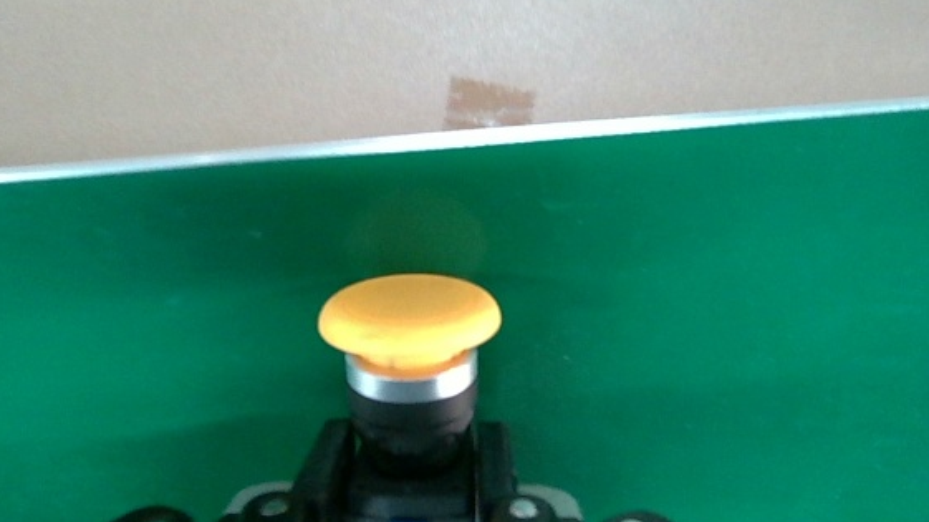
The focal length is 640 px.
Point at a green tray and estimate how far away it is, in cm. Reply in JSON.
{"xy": [739, 350], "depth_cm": 16.2}
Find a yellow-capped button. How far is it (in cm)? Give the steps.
Position in the image: (403, 323)
Edges: (318, 323), (499, 323)
Apparent span = 499 − 318 = 181 px
Real span ≈ 3.8 cm
Depth = focal length × real span ÷ apparent span = 640 × 3.8 ÷ 181 = 13.4 cm
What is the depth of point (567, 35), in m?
0.21
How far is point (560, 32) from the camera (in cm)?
21.4
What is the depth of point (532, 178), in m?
0.15
